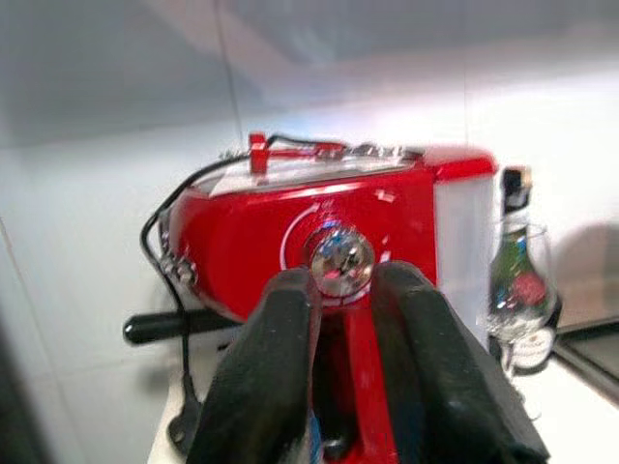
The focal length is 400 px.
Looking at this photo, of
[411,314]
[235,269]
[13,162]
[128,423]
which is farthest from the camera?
[128,423]

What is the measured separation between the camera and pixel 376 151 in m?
0.35

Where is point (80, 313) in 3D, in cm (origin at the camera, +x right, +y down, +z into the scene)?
(-28.5, 9.8, 47.2)

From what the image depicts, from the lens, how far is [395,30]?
44.7 cm

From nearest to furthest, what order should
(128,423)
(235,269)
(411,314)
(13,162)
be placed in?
(411,314) < (235,269) < (13,162) < (128,423)

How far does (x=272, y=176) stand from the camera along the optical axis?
0.987 ft

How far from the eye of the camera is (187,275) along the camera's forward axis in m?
0.26

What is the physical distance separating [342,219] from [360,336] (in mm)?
92

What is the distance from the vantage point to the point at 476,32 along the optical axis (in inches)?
18.24

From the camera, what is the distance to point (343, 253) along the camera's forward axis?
255 mm

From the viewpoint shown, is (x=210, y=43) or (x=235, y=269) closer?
(x=235, y=269)

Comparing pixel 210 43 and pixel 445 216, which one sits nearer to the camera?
pixel 445 216

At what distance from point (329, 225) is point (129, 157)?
293mm

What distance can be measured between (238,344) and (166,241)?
256 mm

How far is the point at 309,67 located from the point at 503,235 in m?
0.29

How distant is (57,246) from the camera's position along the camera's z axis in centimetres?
44.6

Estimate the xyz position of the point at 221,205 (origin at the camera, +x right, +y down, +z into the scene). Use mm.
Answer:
(-61, -18, 254)

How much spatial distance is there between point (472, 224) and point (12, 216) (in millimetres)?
474

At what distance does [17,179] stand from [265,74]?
293 mm

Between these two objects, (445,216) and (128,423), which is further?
(128,423)

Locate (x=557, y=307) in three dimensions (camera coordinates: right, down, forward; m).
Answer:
(0.266, 0.082, 0.429)

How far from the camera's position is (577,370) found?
45.1 centimetres

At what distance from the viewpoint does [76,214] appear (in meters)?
0.44
